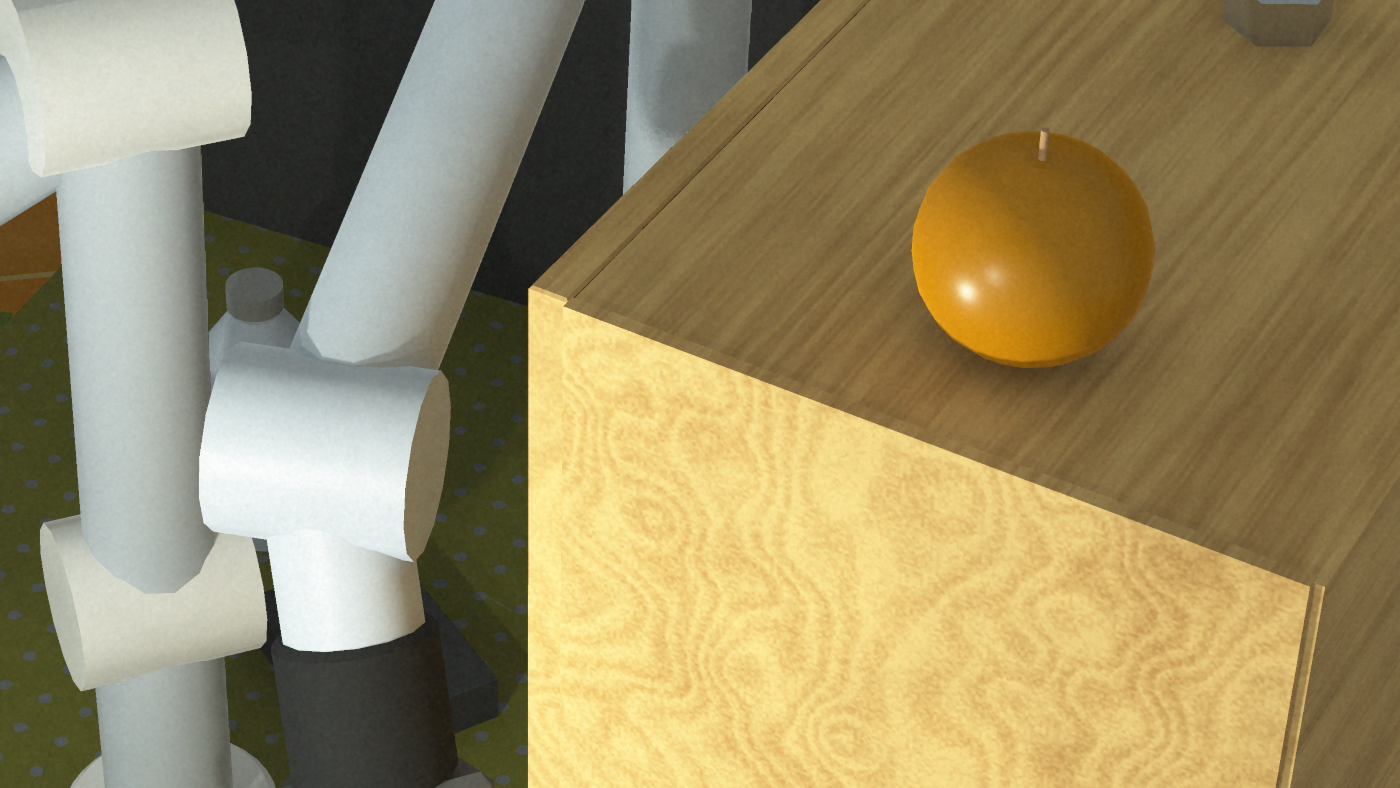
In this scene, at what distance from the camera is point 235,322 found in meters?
2.01

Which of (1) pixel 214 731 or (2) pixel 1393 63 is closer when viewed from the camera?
(2) pixel 1393 63

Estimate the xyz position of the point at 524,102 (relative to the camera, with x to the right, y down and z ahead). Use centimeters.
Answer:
(-6.8, -11.3, 150.5)

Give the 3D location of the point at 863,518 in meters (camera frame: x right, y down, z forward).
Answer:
(0.049, 0.037, 1.152)

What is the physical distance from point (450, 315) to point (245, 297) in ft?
1.80

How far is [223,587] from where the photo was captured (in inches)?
69.56

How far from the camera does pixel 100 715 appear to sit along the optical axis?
72.20 inches

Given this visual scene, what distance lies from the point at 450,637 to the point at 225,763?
6.96 inches

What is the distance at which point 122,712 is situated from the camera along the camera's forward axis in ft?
5.94

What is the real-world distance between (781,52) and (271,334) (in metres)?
0.78

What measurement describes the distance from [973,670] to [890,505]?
0.197 ft

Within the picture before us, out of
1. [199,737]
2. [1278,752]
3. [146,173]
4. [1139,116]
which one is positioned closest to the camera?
[1278,752]

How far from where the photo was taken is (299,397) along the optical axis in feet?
4.67

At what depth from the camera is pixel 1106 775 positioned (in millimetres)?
1159

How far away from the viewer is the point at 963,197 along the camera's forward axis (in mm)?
1118

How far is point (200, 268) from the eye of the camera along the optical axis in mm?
1653

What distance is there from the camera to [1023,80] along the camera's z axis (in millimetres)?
1269

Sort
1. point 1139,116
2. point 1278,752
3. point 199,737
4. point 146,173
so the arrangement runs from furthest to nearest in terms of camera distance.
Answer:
point 199,737 > point 146,173 > point 1139,116 > point 1278,752

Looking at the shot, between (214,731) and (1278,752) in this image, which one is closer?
(1278,752)

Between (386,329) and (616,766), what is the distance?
9.63 inches

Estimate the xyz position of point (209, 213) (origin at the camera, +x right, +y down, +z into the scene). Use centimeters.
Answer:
(-29.4, -10.8, 231.9)

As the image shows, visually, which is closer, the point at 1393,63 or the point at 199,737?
the point at 1393,63

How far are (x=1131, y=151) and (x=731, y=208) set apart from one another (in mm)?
133
